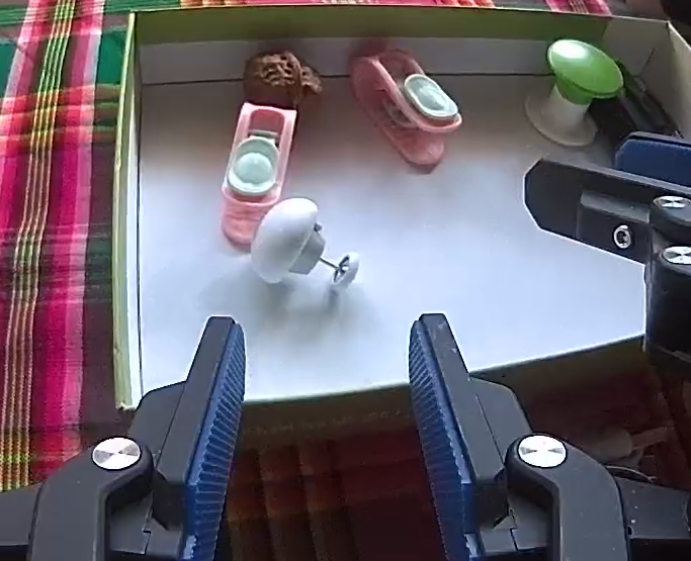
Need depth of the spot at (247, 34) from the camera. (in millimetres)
213 millimetres
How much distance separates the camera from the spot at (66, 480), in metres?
0.07 metres
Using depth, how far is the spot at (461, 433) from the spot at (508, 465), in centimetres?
1 centimetre
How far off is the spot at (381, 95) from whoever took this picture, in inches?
9 inches
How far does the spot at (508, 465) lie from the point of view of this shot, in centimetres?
8 centimetres
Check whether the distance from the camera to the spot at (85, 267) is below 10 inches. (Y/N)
Y
